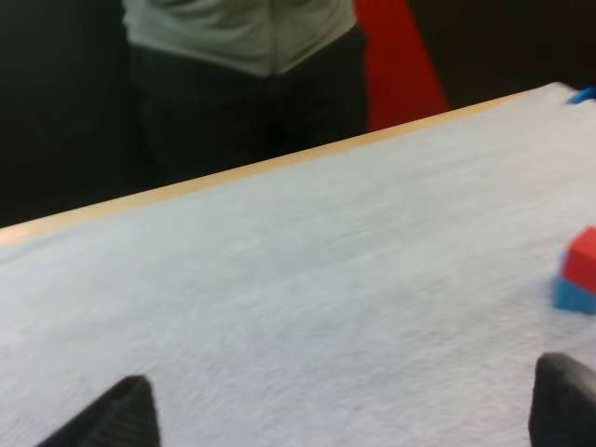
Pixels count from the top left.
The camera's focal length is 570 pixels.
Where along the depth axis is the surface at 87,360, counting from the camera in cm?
44.4
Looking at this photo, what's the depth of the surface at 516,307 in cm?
42.4
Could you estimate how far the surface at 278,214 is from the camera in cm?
56.7
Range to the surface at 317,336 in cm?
42.9
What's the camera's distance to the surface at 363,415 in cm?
36.7
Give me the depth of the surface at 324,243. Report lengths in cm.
51.9
